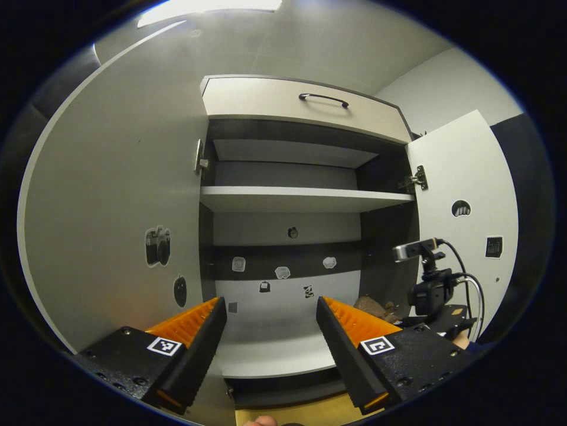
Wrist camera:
**Determine whether the point at 274,322 or the shoe cabinet at 301,198 is closer to the camera. Answer NOT_FOUND if you can't see it.**
shoe cabinet at 301,198

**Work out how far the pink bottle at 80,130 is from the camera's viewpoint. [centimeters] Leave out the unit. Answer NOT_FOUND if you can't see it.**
NOT_FOUND

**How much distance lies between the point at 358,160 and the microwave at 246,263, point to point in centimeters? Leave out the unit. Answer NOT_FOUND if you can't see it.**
NOT_FOUND

